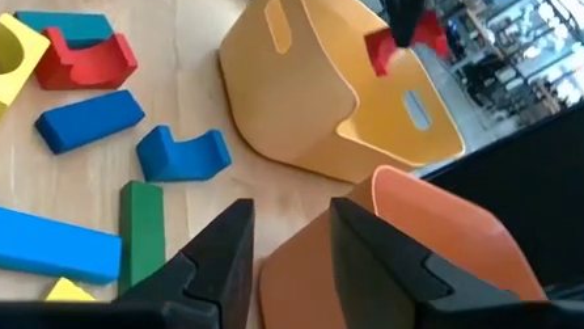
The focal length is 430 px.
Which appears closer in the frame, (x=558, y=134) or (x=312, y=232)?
(x=312, y=232)

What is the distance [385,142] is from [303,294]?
0.326 meters

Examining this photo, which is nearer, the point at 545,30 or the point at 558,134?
the point at 558,134

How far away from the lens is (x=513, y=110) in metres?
4.542

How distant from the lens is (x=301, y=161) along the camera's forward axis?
416mm

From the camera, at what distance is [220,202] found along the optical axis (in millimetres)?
333

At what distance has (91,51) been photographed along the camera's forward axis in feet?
0.942

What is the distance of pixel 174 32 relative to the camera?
397mm

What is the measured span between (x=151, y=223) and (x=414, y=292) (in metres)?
0.218

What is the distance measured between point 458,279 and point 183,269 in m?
0.042

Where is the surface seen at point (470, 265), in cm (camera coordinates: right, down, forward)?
(18.1, 10.2, 46.1)

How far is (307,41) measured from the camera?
324 millimetres

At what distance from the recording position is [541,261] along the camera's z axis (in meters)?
1.329

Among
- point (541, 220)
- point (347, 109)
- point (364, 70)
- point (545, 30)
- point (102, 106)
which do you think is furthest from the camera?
point (545, 30)

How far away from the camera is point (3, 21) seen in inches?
8.74

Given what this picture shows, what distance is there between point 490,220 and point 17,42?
41.7 cm

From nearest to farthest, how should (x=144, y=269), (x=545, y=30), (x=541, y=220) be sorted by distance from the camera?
(x=144, y=269) → (x=541, y=220) → (x=545, y=30)

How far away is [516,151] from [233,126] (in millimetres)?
1277

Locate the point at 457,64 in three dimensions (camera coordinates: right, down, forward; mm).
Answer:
(1752, -1068, 4652)

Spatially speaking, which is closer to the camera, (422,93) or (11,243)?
(11,243)

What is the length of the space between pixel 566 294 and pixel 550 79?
377.1cm

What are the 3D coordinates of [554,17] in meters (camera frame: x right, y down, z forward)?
(2.525, -1.425, 4.260)

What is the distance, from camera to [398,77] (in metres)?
0.573
